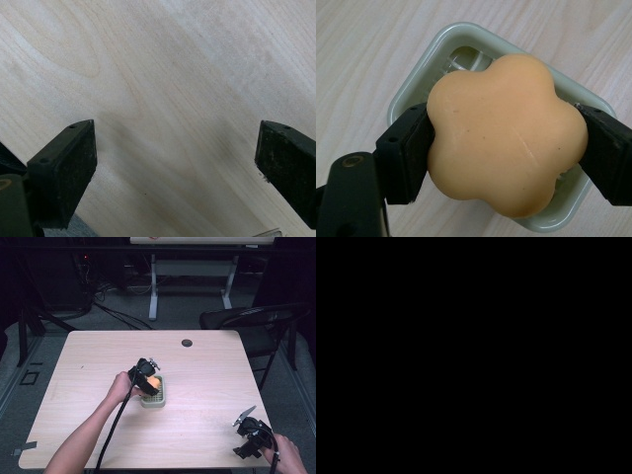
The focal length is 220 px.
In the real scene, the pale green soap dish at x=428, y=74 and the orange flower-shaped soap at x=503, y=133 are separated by 7.9 centimetres, point to point.
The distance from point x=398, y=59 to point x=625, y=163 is 15.7 centimetres.
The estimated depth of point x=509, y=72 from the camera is 8.2 centimetres.
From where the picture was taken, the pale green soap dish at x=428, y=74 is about 13.6 centimetres away.
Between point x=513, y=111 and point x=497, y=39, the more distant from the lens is point x=497, y=39.
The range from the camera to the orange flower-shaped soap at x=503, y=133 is 7.6 centimetres.
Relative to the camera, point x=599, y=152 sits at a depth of 7.8 centimetres.
